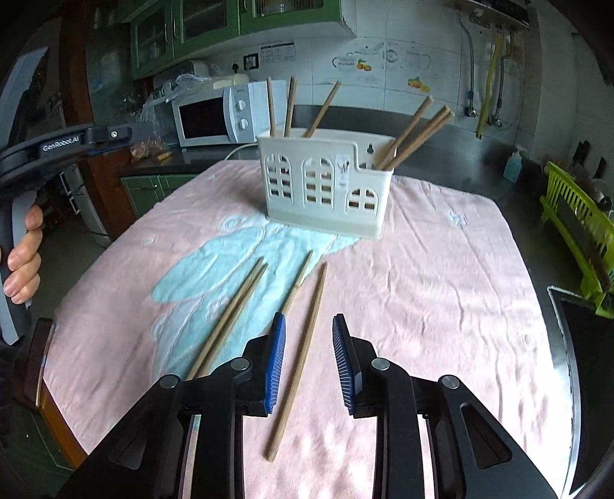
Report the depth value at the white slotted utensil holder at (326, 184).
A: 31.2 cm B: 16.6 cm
A

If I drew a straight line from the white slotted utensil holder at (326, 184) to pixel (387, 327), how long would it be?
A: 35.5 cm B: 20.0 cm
B

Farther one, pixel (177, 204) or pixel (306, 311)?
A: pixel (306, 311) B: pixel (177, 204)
B

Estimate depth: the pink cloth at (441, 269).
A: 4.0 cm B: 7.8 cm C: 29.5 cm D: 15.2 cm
C

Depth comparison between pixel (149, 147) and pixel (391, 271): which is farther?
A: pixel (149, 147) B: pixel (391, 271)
A

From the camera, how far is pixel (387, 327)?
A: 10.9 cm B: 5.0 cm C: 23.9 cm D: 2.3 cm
C

